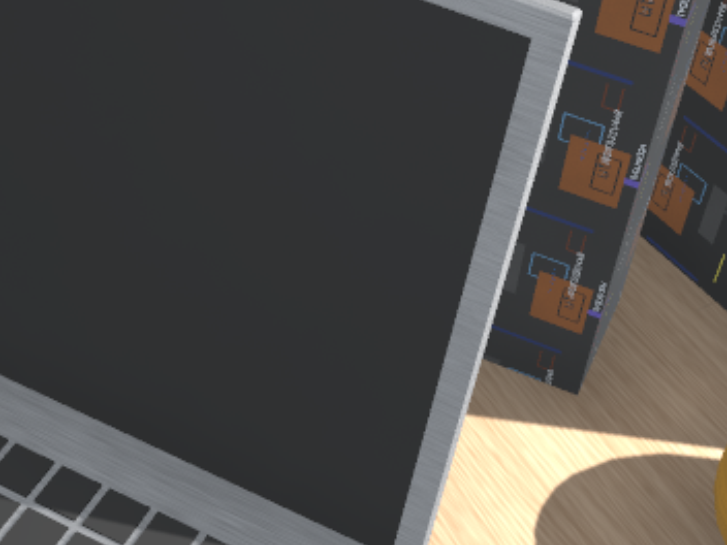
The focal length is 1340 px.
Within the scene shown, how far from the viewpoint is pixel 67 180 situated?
1.384 feet

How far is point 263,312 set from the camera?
41.1 cm

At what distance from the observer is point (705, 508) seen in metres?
0.477

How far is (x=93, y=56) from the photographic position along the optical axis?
0.397 meters

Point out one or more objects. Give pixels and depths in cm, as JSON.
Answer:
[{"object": "laptop", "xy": [7, 292], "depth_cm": 45.4}]

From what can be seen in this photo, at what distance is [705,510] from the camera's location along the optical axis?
0.477 meters

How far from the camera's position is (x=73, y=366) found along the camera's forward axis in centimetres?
45.6

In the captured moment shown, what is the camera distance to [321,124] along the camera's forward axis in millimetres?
374

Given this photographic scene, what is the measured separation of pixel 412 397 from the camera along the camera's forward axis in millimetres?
401
